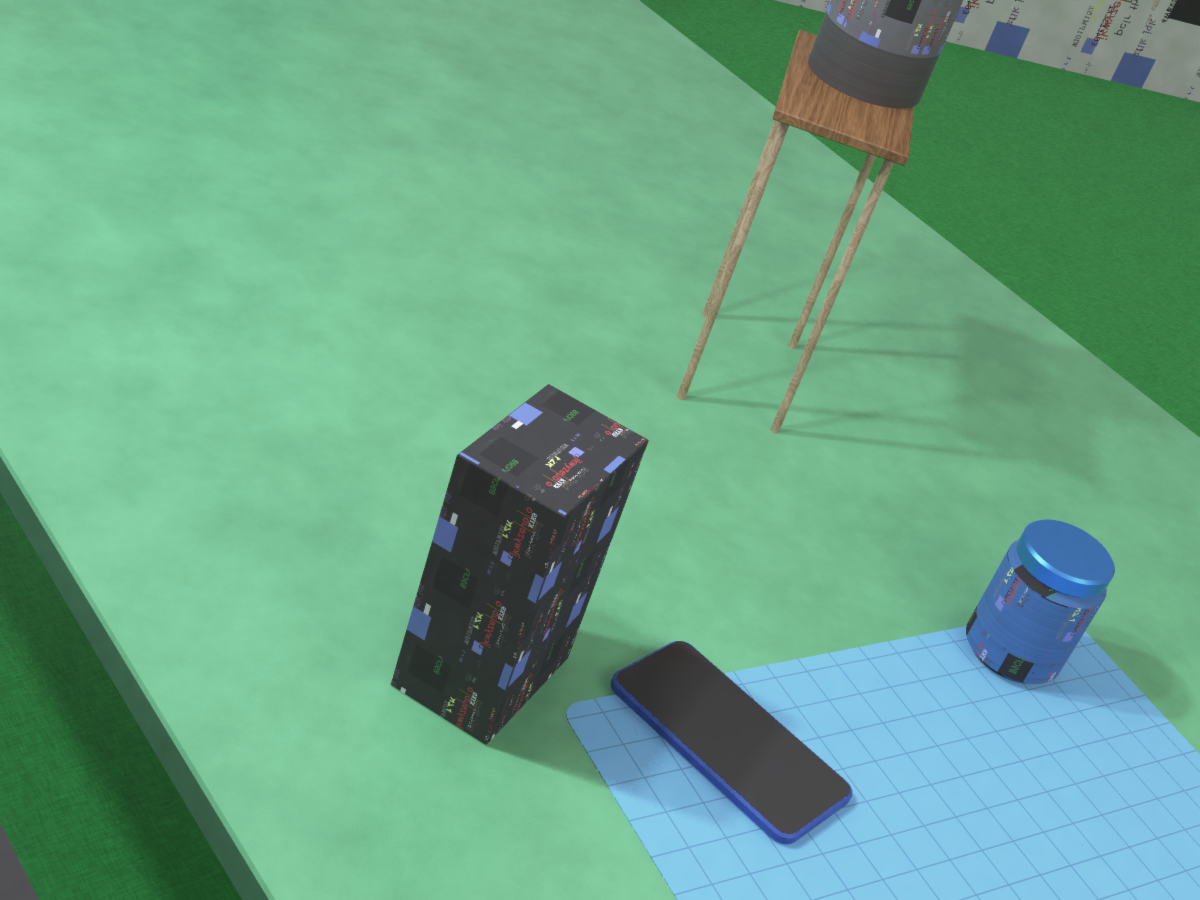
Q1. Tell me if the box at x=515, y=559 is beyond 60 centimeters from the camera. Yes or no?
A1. Yes

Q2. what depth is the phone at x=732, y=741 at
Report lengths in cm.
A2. Approximately 98.3 centimeters.

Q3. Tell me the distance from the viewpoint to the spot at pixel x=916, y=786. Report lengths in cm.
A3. The depth is 100.8 centimeters.

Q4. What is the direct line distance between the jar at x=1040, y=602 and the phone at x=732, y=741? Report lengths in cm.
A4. About 23.8 centimeters.

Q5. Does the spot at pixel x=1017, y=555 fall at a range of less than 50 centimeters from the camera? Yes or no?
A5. No

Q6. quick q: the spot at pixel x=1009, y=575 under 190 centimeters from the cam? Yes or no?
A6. Yes

